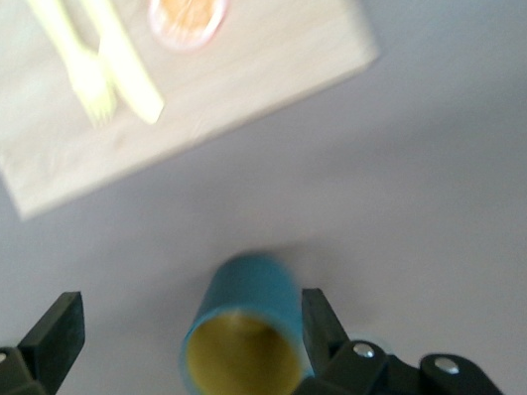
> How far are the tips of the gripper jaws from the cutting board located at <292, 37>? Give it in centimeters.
Right now, the cutting board located at <292, 37> is 20.8 centimeters from the gripper tips.
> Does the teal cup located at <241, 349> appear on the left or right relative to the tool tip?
Measured against the claw, the teal cup located at <241, 349> lies right.
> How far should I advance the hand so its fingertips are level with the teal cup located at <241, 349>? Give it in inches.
The forward offset of the teal cup located at <241, 349> from the gripper's fingertips along the approach axis is 5.7 inches.
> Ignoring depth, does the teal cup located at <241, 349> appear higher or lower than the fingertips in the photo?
In the photo, the teal cup located at <241, 349> appears lower than the fingertips.
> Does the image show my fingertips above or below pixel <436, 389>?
In the image, the fingertips are above pixel <436, 389>.
